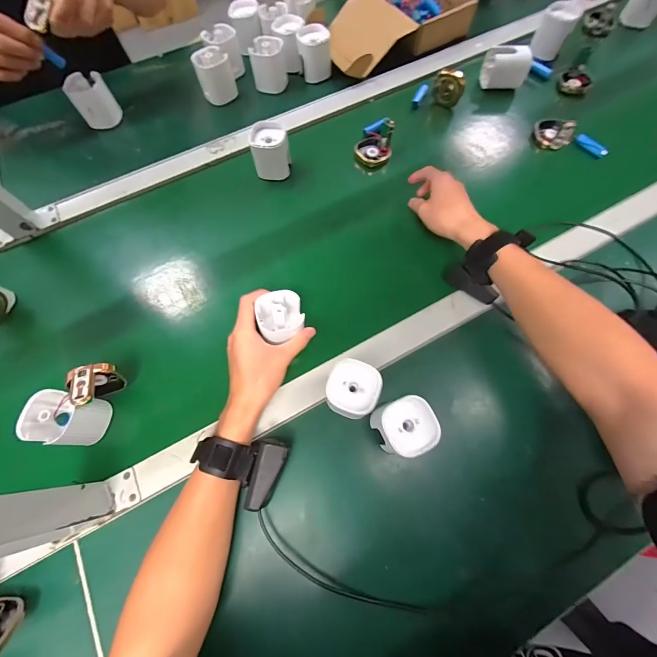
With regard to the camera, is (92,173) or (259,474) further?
(92,173)

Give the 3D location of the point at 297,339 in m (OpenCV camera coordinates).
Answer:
(-0.036, 0.013, 0.372)

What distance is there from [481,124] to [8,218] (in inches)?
31.34

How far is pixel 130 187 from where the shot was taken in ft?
1.753

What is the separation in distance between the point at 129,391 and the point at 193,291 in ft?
0.516

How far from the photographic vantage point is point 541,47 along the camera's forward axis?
62.3cm

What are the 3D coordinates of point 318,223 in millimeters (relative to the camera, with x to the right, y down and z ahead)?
(-16, -173, 516)

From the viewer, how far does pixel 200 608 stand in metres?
0.283

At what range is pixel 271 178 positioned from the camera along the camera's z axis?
0.525 m

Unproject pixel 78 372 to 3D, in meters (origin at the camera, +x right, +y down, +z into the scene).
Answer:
(-0.277, 0.049, 0.349)

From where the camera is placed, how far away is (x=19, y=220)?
0.474 meters

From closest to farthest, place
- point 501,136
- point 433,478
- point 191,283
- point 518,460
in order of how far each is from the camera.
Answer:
1. point 518,460
2. point 433,478
3. point 191,283
4. point 501,136

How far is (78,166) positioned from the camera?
1.820 feet

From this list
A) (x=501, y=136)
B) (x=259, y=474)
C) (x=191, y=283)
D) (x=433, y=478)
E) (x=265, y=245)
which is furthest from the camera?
(x=501, y=136)

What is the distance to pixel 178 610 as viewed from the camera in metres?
0.267

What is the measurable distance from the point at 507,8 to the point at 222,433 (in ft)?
4.488

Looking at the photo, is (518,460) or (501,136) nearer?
(518,460)

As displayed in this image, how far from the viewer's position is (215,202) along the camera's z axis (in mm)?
504

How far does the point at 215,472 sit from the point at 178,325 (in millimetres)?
218

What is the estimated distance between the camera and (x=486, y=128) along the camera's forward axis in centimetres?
57.8

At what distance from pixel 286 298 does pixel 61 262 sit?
0.382 meters

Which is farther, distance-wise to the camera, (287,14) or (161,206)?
(287,14)

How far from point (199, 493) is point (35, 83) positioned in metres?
1.049
